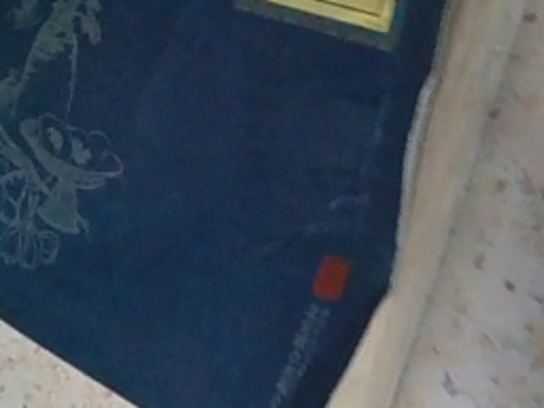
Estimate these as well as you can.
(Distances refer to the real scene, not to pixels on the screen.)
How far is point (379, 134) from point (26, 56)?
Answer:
85 mm
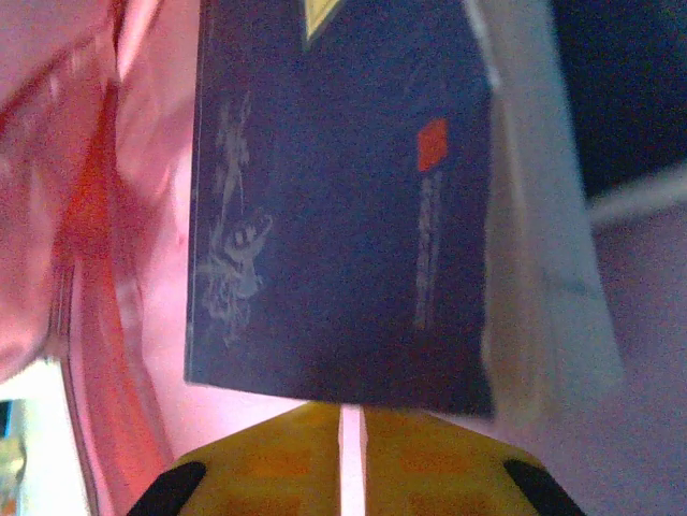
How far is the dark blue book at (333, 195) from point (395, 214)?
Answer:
20 mm
